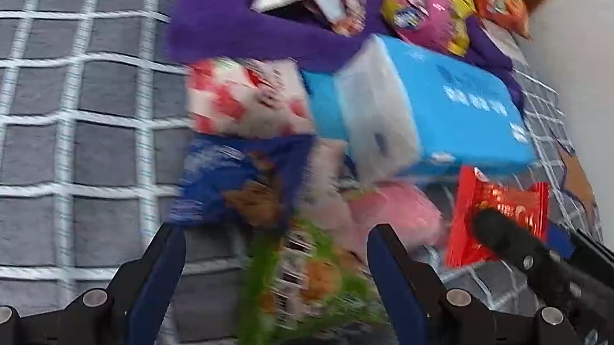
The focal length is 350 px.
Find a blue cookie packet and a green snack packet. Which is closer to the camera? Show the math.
Blue cookie packet: pixel (249, 180), depth: about 15.9 cm
Green snack packet: pixel (305, 286), depth: about 13.4 cm
Depths: 13.4 < 15.9
Answer: green snack packet
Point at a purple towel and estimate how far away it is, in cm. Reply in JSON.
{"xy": [215, 20], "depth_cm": 18.9}
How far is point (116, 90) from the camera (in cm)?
17.6
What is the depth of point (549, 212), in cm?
30.1
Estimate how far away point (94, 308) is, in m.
0.066
